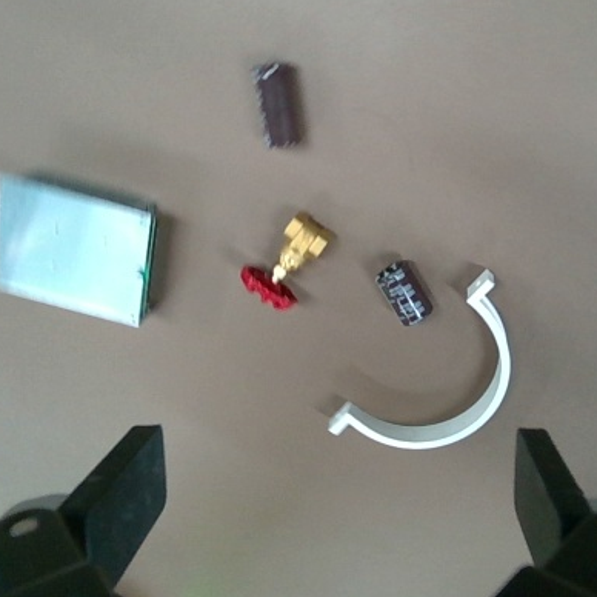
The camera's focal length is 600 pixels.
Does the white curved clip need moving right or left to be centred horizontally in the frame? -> left
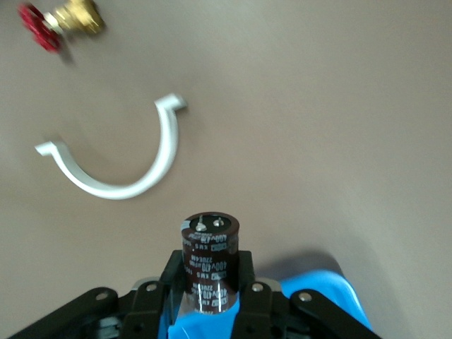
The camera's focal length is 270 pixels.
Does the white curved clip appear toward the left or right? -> left
